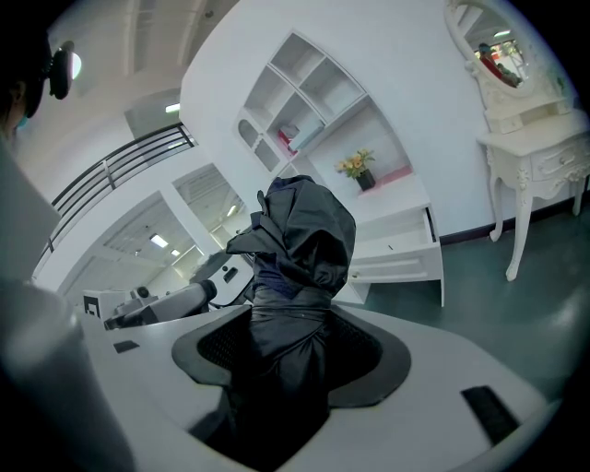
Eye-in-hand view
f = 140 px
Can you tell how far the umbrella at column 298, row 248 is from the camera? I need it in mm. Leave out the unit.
92
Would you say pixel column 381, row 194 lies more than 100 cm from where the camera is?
no
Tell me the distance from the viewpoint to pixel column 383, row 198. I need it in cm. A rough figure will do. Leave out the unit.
66
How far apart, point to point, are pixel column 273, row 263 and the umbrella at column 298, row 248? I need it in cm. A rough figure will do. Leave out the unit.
2
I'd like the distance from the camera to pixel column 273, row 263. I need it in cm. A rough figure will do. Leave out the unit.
10
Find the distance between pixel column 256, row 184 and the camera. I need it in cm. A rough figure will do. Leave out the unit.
179
